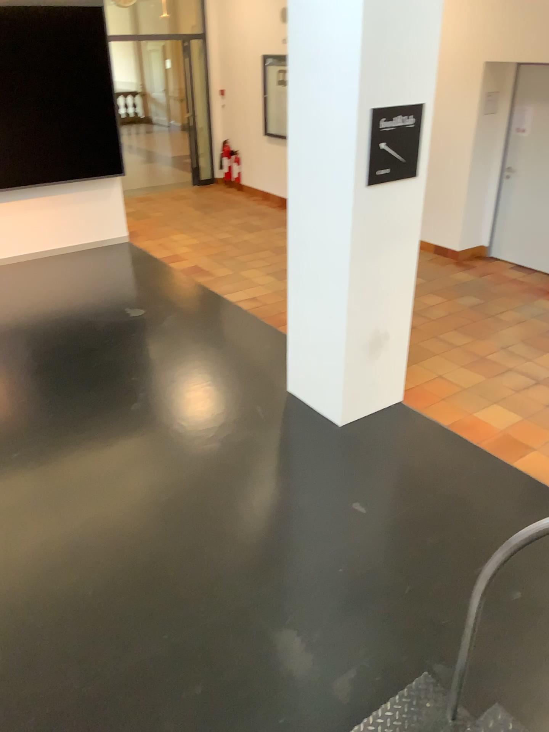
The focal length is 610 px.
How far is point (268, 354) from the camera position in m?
4.99

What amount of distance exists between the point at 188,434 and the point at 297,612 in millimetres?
1581

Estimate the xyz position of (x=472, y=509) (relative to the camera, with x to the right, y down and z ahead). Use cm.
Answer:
(109, 83, 335)

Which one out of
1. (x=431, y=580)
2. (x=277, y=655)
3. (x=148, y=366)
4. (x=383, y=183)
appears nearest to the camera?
(x=277, y=655)

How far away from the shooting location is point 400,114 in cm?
336

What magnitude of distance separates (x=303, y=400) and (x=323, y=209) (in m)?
1.40

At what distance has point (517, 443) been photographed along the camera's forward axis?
3.90m

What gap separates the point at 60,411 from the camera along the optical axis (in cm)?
427

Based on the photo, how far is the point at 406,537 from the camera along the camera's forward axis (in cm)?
317

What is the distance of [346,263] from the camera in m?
3.59

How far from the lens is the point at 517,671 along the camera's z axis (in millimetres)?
2508

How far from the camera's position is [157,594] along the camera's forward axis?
113 inches

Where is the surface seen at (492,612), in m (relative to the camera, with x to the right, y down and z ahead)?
(1.00, 1.17, 2.80)

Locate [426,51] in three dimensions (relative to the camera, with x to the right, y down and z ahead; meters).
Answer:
(0.82, -1.65, 3.27)

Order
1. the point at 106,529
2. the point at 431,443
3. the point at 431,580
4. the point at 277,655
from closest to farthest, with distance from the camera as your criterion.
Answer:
the point at 277,655
the point at 431,580
the point at 106,529
the point at 431,443

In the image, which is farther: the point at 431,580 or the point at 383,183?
the point at 383,183

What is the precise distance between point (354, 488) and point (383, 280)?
129cm

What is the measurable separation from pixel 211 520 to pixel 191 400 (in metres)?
1.27

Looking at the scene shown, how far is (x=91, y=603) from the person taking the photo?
2824 millimetres

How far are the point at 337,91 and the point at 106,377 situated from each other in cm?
268

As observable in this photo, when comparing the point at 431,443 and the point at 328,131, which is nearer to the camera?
the point at 328,131

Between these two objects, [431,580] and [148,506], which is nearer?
[431,580]

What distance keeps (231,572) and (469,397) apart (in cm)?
229
